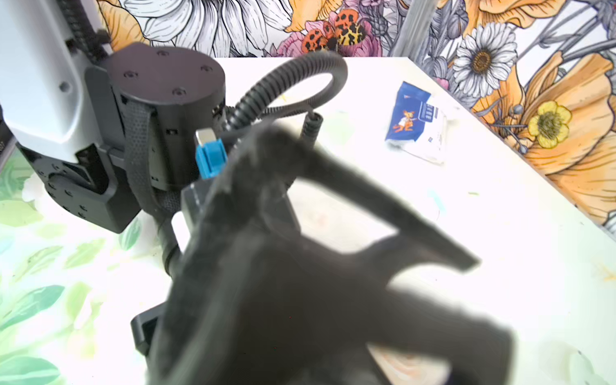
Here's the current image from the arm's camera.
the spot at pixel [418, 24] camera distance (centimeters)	64.4
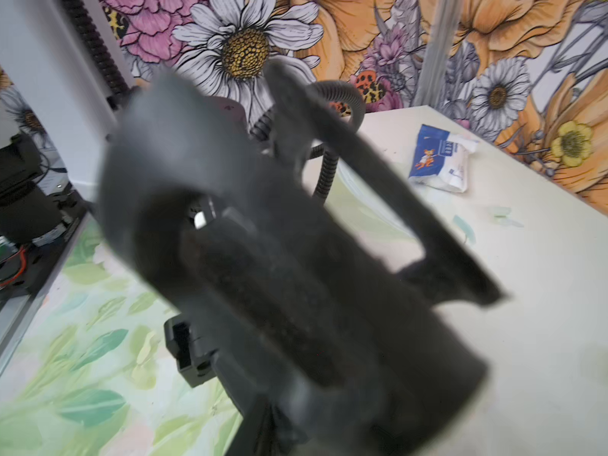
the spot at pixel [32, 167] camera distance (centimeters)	30.9
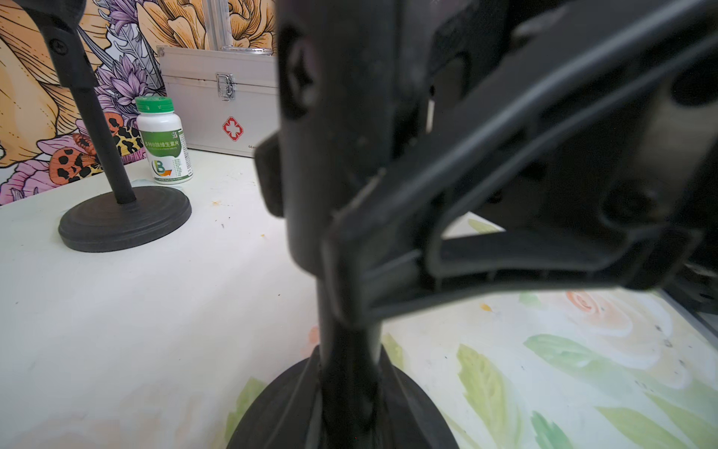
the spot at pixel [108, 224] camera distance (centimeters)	25.5
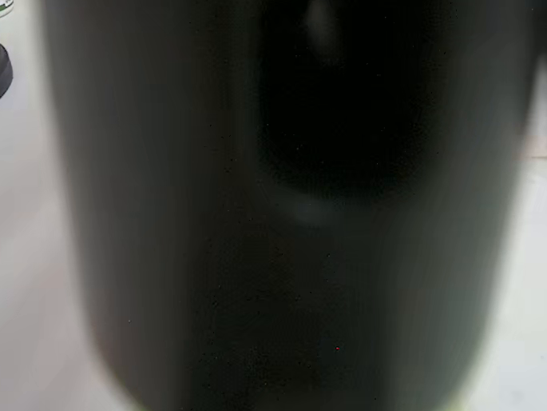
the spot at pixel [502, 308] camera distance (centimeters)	20.3
